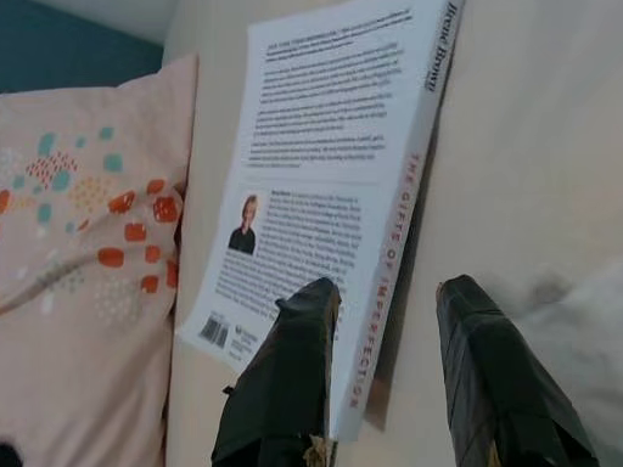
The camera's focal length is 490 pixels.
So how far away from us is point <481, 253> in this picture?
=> That's 0.159 m.
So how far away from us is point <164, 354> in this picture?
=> That's 0.608 m.
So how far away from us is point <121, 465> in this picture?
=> That's 0.562 m.
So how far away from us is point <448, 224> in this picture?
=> That's 0.176 m.
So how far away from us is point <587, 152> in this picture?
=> That's 0.129 m.
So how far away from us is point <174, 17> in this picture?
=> That's 0.950 m.
